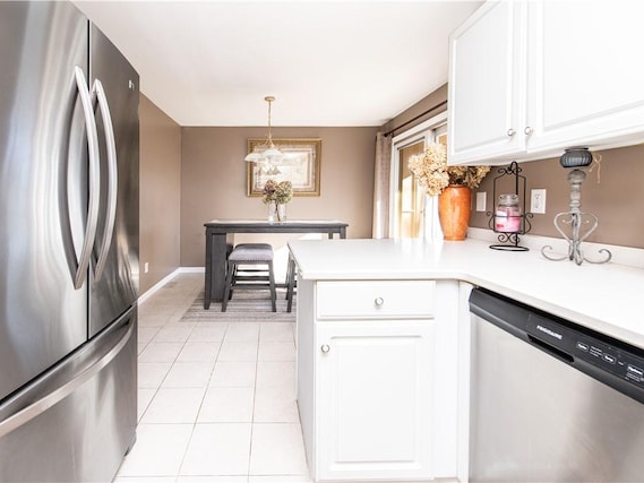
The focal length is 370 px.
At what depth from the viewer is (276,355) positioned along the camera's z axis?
2647 mm

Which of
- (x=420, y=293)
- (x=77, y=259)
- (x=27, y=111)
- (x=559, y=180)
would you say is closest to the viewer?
(x=27, y=111)

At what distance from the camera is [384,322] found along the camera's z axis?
4.13ft

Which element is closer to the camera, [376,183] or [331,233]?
[331,233]

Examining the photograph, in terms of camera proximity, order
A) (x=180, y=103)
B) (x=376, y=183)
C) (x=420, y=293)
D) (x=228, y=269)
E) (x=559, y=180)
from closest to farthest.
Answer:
(x=420, y=293) < (x=559, y=180) < (x=228, y=269) < (x=180, y=103) < (x=376, y=183)

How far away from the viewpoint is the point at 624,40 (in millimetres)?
1005

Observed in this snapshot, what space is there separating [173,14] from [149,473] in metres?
2.49

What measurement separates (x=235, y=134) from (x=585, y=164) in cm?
503

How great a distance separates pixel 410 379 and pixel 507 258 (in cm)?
69

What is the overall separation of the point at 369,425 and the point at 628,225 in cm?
120

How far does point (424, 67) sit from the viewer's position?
3240mm

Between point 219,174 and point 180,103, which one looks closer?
point 180,103

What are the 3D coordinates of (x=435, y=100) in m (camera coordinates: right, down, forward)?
(1.16, -1.45, 3.86)

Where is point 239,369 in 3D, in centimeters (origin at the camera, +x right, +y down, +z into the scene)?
(-54, 84, 241)

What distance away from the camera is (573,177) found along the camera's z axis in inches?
56.6

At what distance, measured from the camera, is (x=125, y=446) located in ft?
4.74

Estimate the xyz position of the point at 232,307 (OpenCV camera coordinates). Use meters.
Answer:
(-0.95, 0.69, 3.90)

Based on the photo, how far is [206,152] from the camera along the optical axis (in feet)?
18.5

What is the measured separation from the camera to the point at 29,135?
0.84 meters

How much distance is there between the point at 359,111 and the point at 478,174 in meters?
2.97

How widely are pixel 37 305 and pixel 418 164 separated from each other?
1.90m

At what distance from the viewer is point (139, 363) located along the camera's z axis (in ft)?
8.09

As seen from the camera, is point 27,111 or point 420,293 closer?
point 27,111
